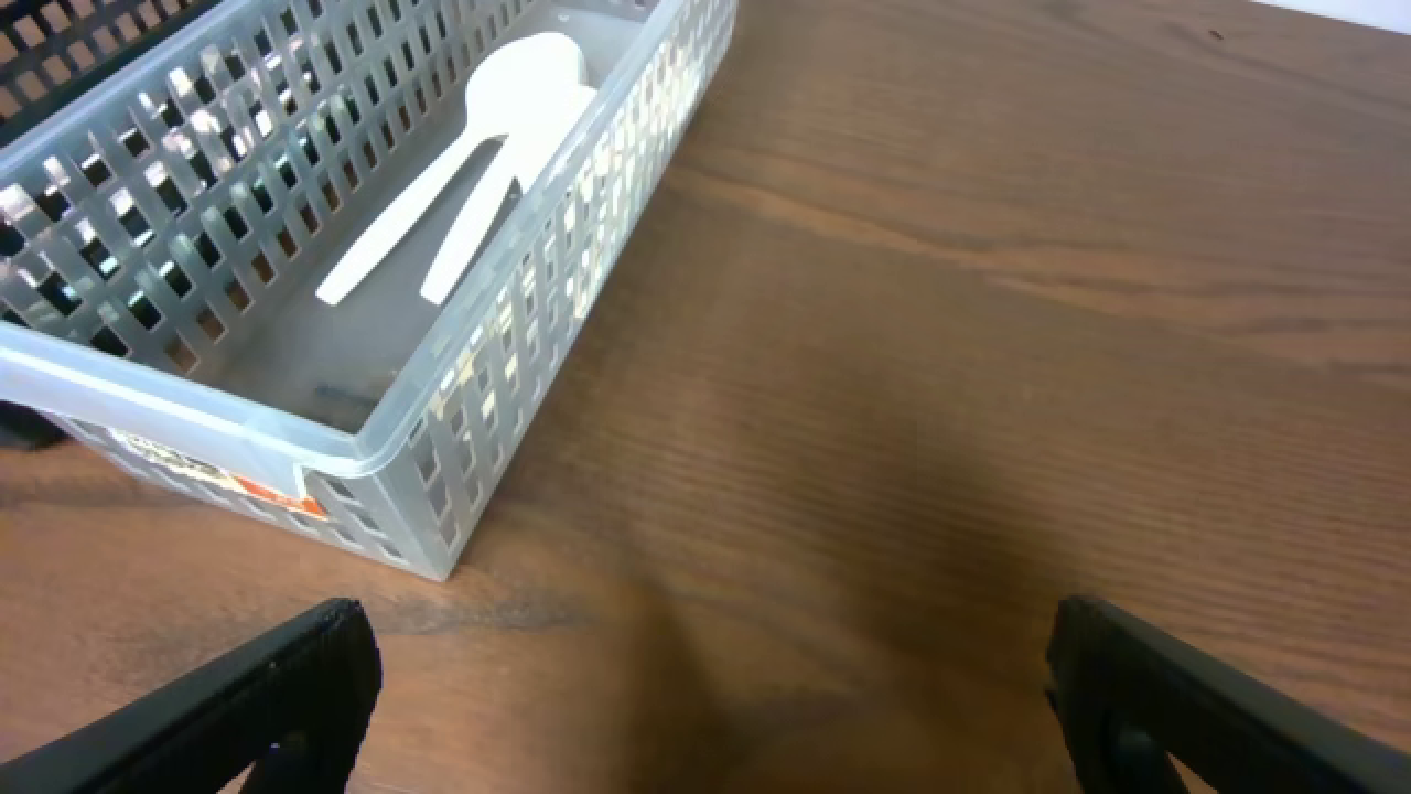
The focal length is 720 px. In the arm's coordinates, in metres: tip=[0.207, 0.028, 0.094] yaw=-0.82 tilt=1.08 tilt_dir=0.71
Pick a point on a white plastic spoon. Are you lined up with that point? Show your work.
White plastic spoon: at (532, 144)
Going straight down, the gripper lands at: (663, 785)
Offset right in the picture ≈ -0.066 m
Offset up in the picture ≈ 0.240 m
Picture right, in the arm's axes = (cos(yaw), sin(yaw)) = (cos(-0.82), sin(-0.82)) = (0.682, -0.731)
Picture up, in the arm's axes = (-sin(yaw), cos(yaw)) = (0.731, 0.682)
Move = offset right × picture right + offset up × picture up = -0.066 × (0.682, -0.731) + 0.240 × (0.731, 0.682) = (0.130, 0.212) m
Goal = tip + move = (0.207, 0.028) + (0.130, 0.212) = (0.337, 0.240) m
Distance to move = √(0.130² + 0.212²) = 0.249 m
Lined up (within 0.02 m)? 0.249 ≥ 0.02, so no
